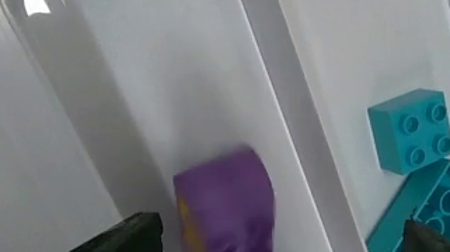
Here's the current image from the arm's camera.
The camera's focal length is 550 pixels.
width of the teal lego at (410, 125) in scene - 0.036 m.
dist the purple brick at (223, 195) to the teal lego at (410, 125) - 0.097 m.
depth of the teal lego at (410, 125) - 0.256 m.
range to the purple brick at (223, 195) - 0.210 m.
